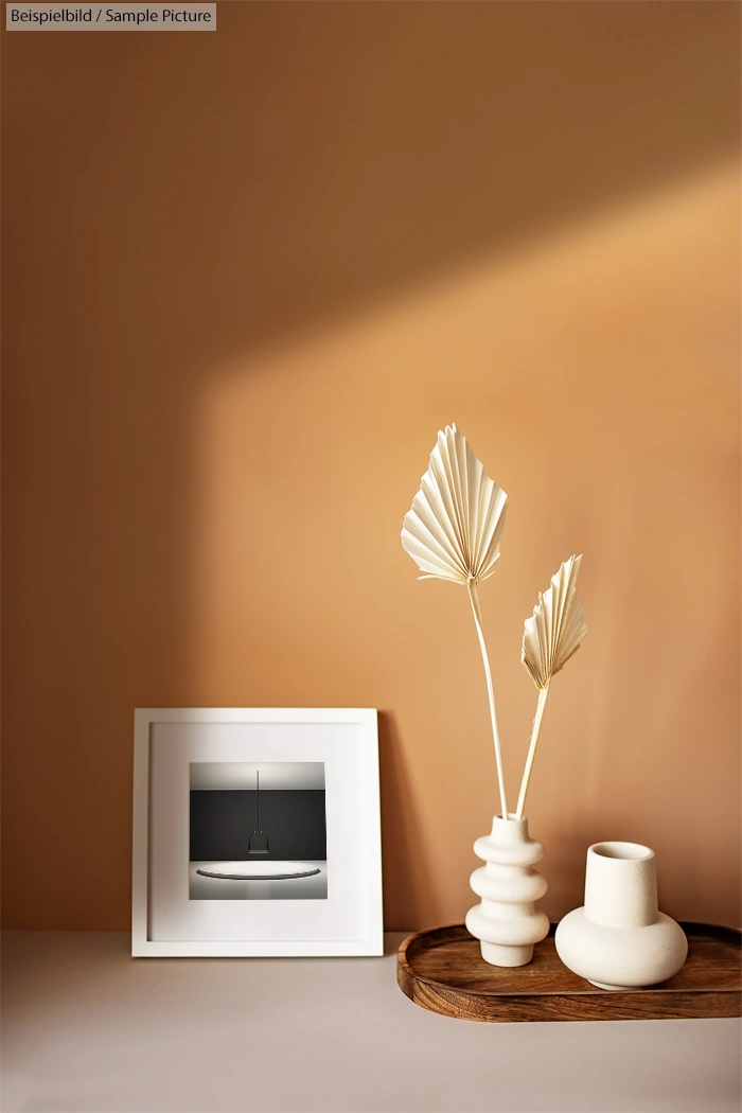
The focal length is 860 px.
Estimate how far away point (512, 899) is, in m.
0.985
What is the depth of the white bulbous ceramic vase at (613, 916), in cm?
93.3
